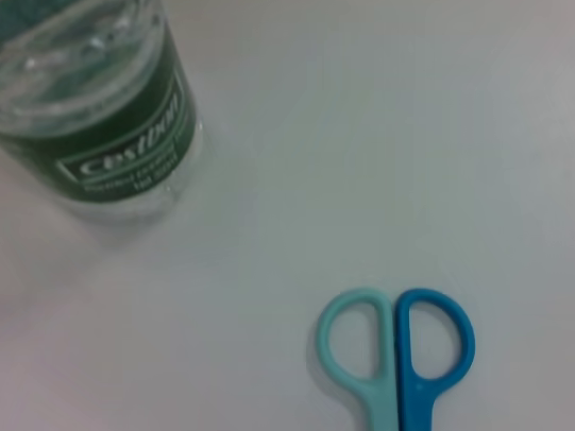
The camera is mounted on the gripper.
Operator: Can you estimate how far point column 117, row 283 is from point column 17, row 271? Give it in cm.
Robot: 3.6 cm
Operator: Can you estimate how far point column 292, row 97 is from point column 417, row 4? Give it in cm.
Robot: 6.5 cm
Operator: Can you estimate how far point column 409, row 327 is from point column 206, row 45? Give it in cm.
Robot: 13.6 cm
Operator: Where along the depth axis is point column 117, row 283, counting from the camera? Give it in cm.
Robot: 23.2 cm
